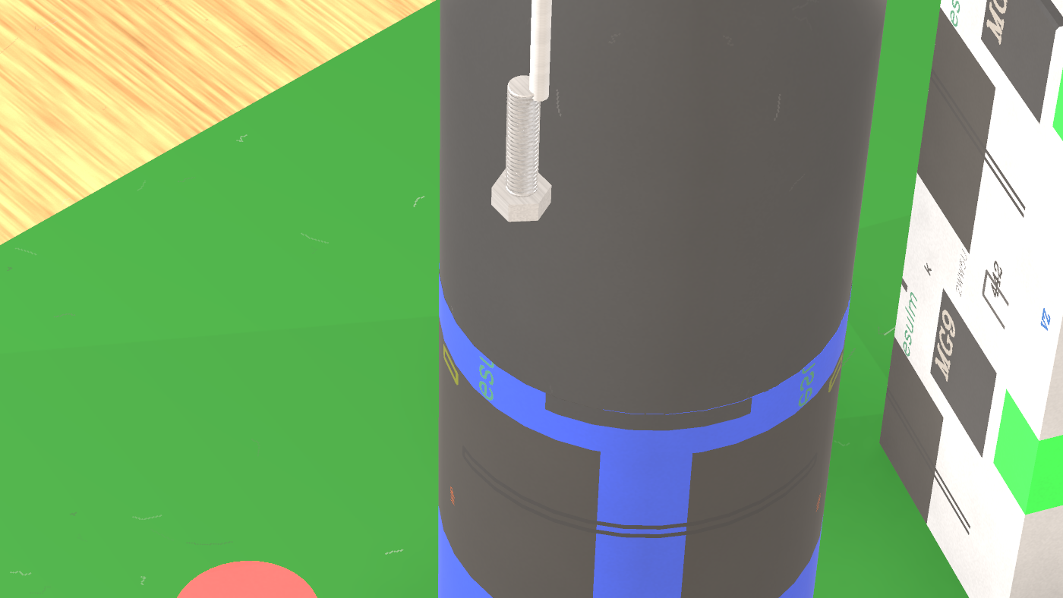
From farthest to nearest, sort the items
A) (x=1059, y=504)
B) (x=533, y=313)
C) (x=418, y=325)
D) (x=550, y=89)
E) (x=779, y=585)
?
(x=418, y=325) → (x=1059, y=504) → (x=779, y=585) → (x=533, y=313) → (x=550, y=89)

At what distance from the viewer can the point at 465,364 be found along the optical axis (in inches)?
27.21

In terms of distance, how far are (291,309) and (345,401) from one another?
0.04 m

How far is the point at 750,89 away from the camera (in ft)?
2.02

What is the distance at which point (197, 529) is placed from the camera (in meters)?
0.85

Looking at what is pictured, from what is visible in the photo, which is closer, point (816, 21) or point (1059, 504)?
point (816, 21)

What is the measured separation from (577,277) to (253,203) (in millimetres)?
307

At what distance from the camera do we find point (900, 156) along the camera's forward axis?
961mm

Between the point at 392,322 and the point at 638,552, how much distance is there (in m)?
0.22

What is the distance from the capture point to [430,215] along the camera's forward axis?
0.94 m

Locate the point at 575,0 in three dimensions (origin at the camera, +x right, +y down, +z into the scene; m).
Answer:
(0.008, -0.056, 0.614)

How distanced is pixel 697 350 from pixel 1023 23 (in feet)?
0.41

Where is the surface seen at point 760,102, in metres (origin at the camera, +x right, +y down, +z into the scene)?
(0.043, -0.037, 0.618)

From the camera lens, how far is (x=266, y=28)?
2.37 m

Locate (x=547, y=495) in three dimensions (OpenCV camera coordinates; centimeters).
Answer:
(0.3, 4.2, 69.5)

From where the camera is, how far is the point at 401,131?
0.96 metres

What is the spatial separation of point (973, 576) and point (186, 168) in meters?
0.27

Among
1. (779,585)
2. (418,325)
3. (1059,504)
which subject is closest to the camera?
(779,585)

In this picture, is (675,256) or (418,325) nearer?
(675,256)

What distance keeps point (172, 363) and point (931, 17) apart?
0.879ft

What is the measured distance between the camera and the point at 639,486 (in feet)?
2.25

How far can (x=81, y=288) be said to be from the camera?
914 mm

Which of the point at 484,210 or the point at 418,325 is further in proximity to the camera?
the point at 418,325
